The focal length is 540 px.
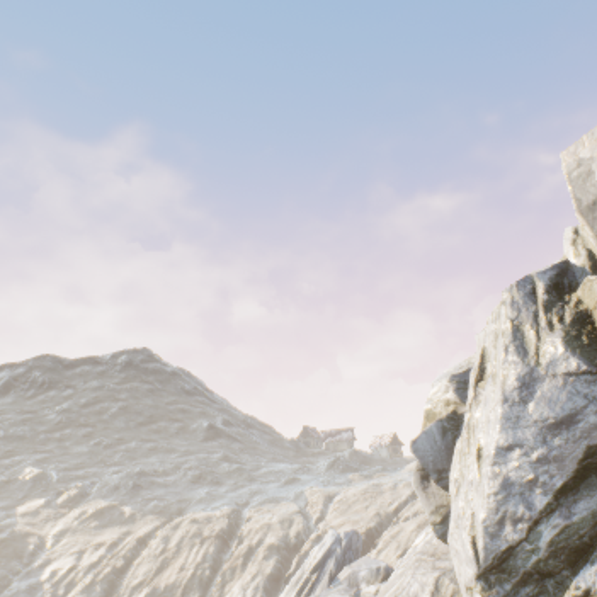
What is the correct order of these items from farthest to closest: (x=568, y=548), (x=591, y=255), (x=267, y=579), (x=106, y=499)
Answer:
(x=106, y=499)
(x=267, y=579)
(x=591, y=255)
(x=568, y=548)

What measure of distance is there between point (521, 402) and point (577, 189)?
7.13 metres

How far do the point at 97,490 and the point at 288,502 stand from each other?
90.1 ft

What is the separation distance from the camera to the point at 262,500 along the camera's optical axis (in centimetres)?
6835

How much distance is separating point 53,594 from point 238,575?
16908 mm

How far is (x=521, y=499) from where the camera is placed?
17.6 metres

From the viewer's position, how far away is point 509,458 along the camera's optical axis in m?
18.1

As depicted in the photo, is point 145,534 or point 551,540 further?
point 145,534

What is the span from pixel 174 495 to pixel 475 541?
205 ft

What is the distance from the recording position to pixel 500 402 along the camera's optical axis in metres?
18.7

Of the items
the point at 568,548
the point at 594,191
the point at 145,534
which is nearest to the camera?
the point at 594,191

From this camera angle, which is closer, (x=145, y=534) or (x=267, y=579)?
(x=267, y=579)

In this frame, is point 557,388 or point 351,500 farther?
point 351,500

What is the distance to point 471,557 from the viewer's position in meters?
18.8

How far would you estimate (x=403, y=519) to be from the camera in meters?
52.6

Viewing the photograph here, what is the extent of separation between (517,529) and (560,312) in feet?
24.1

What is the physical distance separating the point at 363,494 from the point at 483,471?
4757 centimetres

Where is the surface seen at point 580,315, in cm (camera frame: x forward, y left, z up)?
(1855, -956, -56)

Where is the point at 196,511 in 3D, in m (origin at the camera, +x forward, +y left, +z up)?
(67.50, 12.54, -25.97)

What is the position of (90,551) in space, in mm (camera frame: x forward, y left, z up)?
(57466, 21652, -26338)

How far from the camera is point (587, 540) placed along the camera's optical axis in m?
16.4

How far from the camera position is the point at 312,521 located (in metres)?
60.3

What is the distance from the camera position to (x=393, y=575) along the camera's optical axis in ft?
99.1
